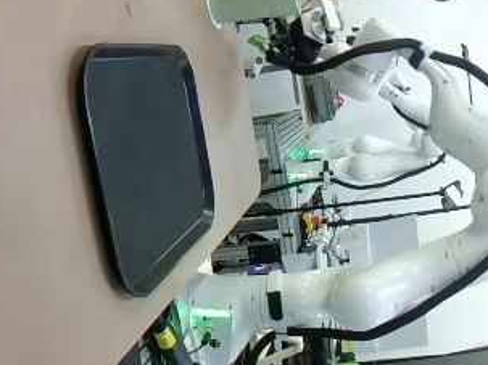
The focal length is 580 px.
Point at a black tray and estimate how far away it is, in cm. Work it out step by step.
Pixel: (137, 90)
Endpoints: (128, 46), (168, 272)
Apparent size = sqrt((168 - 128)**2 + (272 - 46)**2) = 230 px
Physical size ~ 28.1 cm
Depth = focal length * physical size / apparent size = 580 * 28.1 / 230 = 70.9 cm
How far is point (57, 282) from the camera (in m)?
0.480
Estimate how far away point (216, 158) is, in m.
1.049
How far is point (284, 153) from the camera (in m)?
2.732
